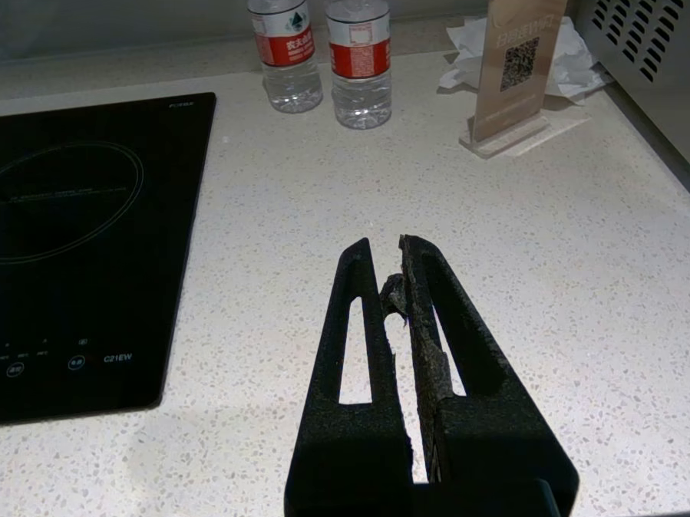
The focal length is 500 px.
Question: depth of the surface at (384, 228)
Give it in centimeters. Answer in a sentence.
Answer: Relative to the camera, the surface at (384, 228) sits at a depth of 45.3 centimeters.

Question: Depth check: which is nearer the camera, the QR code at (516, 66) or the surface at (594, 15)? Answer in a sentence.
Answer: The nearer to the camera, of the QR code at (516, 66) and the surface at (594, 15), is the QR code at (516, 66).

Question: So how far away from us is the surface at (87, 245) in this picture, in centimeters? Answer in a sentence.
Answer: From the lens, the surface at (87, 245) is about 46.6 centimeters away.

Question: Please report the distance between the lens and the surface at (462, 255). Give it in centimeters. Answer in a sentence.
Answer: From where the picture was taken, the surface at (462, 255) is about 42.2 centimeters away.

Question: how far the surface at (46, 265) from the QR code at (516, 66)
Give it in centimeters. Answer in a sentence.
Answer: Between the surface at (46, 265) and the QR code at (516, 66), the distance is 47.7 centimeters.

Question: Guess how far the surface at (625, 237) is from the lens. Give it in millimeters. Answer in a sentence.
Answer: Looking through the camera, the surface at (625, 237) is about 423 millimeters away.

